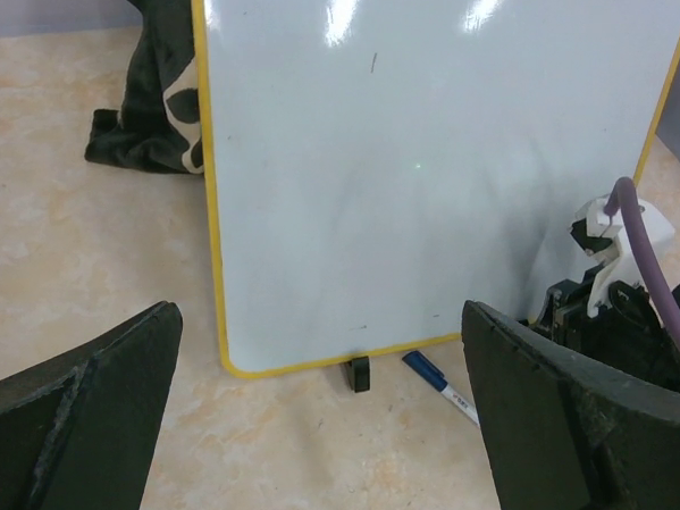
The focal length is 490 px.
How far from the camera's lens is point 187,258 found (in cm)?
42.2

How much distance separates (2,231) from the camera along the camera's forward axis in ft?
1.288

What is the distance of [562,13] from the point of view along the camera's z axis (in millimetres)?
307

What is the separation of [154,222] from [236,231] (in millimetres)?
168

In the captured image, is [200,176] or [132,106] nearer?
[132,106]

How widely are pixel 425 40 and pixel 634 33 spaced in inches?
6.44

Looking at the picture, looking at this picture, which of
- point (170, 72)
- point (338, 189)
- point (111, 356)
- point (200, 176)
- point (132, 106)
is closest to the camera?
point (111, 356)

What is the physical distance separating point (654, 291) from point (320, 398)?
24.4 centimetres

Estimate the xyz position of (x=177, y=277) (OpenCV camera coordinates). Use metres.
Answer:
(-0.139, 0.019, 0.413)

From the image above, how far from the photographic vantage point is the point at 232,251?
30.4cm

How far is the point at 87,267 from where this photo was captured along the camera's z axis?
397 mm

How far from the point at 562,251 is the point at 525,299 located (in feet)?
0.164

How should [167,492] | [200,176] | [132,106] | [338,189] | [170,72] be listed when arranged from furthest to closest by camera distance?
[200,176] → [132,106] → [170,72] → [167,492] → [338,189]

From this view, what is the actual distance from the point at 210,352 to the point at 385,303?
14.5 cm

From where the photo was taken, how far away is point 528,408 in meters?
0.104

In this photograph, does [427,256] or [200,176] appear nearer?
[427,256]

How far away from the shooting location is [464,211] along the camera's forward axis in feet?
1.161

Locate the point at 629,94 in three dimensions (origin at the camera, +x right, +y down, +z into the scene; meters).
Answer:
(0.211, -0.117, 0.363)

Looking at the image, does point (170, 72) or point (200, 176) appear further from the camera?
point (200, 176)

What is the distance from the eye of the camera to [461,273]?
15.03 inches

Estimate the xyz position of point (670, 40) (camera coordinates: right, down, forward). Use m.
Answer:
(0.236, -0.153, 0.356)

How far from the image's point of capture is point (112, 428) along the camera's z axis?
102 mm

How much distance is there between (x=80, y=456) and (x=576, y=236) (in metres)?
0.328
